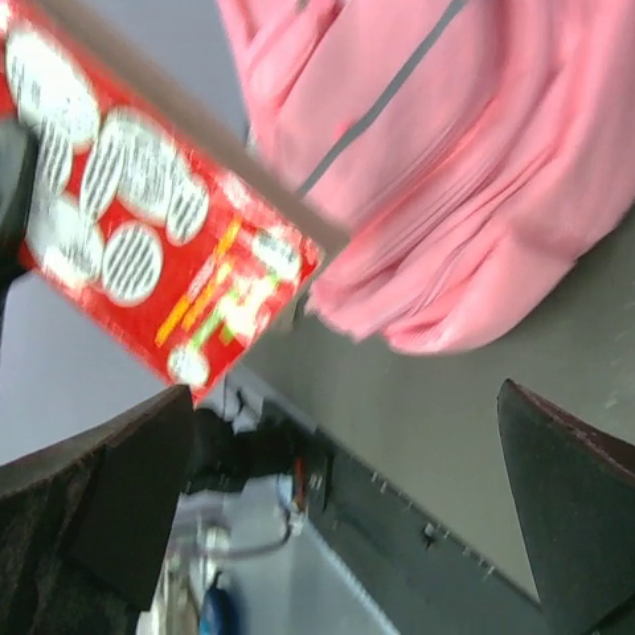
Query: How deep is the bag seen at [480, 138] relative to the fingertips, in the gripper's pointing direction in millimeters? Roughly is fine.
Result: 162 mm
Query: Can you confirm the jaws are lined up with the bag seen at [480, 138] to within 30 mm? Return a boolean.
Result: False
